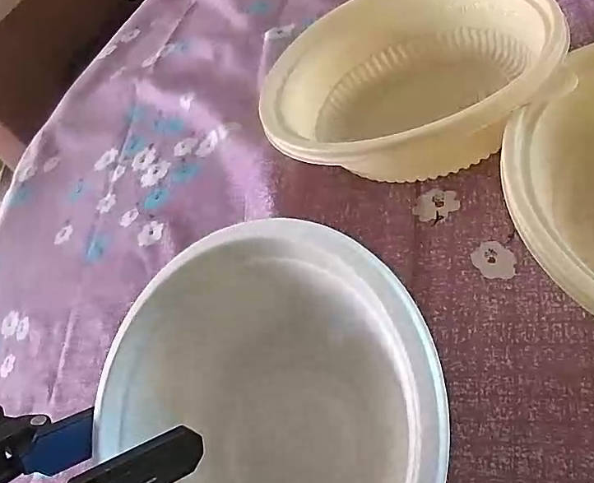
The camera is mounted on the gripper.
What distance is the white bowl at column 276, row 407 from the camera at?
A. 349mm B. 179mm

B

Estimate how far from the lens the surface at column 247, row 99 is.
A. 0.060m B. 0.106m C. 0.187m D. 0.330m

D

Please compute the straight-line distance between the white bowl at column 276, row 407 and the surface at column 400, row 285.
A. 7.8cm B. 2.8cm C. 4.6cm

A

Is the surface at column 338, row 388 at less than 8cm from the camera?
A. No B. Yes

A

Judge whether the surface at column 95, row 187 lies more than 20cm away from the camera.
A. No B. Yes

B

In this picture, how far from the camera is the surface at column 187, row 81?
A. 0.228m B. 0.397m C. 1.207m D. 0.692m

B

